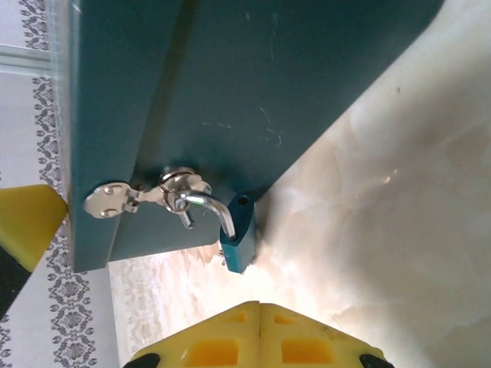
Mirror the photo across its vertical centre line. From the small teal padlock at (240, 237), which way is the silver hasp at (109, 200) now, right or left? Right.
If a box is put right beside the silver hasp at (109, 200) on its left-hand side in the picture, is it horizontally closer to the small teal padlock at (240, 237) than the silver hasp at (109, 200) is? No.
